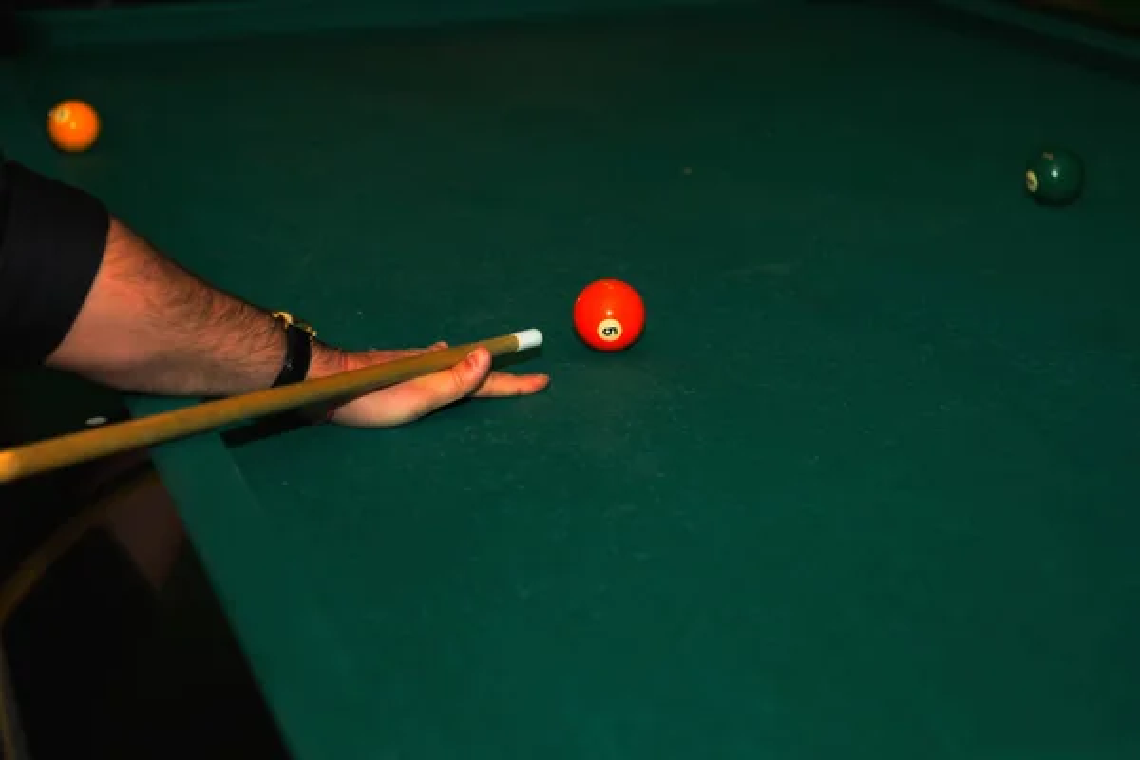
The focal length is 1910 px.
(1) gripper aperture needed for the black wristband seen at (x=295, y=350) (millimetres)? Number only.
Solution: 20
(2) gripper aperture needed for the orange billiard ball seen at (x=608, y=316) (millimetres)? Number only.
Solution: 58
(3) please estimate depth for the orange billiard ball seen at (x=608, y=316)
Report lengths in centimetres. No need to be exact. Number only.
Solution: 152
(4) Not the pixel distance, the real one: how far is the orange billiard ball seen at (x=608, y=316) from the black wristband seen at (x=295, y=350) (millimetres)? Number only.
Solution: 254
